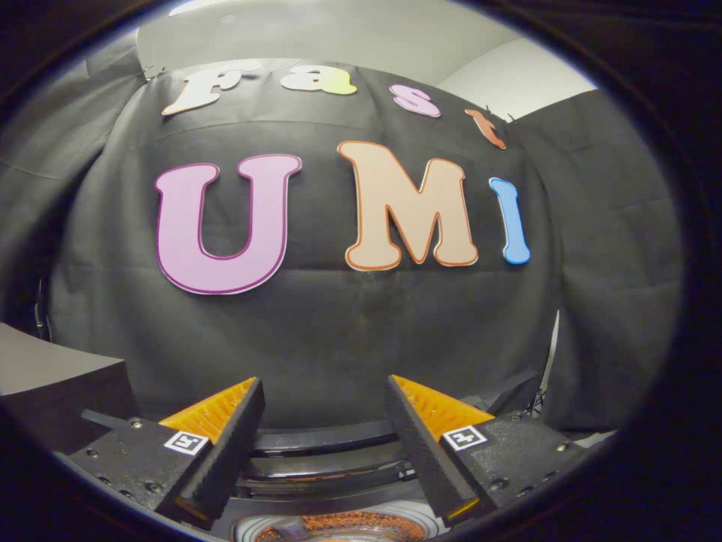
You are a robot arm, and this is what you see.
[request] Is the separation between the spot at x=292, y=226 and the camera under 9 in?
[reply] No
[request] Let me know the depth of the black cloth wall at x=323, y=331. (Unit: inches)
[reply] 14.8 in
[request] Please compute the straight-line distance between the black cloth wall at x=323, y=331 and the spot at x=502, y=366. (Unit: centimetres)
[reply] 46.7 cm
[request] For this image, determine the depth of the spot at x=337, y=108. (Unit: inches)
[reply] 17.6 in
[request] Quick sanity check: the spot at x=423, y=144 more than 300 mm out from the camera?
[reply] Yes
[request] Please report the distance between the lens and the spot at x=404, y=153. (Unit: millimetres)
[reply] 475 mm
